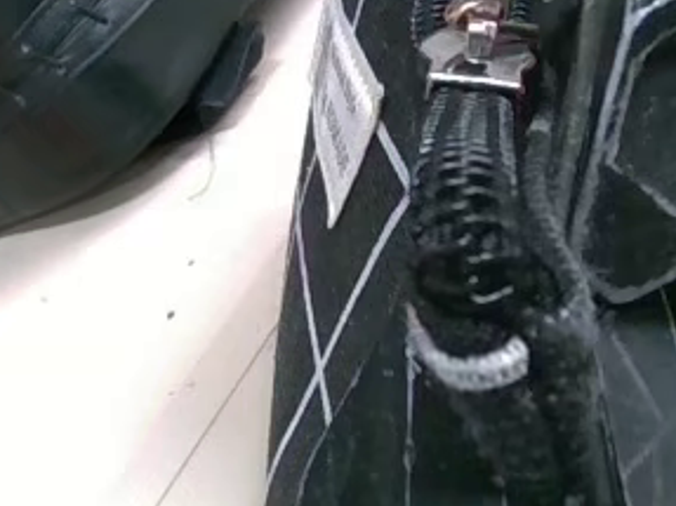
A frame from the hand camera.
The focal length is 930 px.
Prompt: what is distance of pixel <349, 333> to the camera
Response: About 123 mm

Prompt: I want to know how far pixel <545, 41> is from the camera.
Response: About 82 mm

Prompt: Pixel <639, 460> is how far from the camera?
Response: About 61 mm

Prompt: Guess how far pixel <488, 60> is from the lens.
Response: About 79 mm

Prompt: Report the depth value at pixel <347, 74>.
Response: About 138 mm

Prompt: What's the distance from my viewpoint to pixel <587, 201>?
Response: About 65 mm

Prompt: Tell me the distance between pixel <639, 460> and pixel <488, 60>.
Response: About 36 mm

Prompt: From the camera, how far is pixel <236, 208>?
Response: About 326 mm

